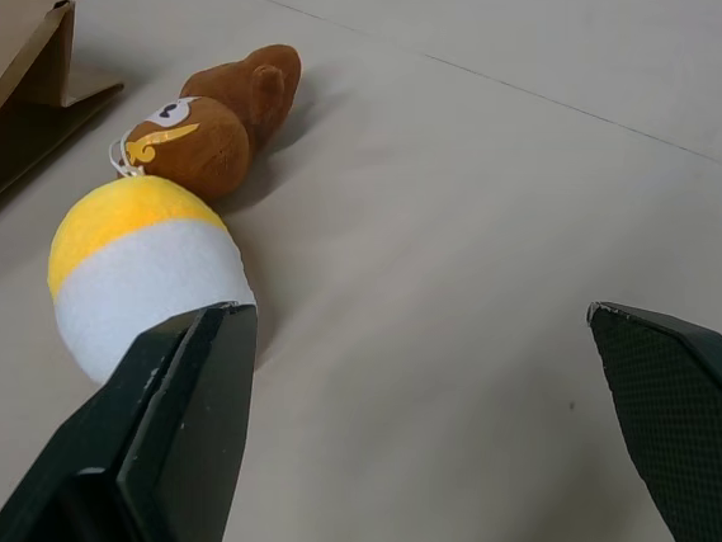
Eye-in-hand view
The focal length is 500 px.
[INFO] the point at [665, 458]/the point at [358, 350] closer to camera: The point at [665, 458]
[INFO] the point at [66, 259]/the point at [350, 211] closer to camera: The point at [66, 259]
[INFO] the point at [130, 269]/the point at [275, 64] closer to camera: The point at [130, 269]
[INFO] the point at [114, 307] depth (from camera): 0.160 m
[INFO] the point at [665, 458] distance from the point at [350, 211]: 0.165 m
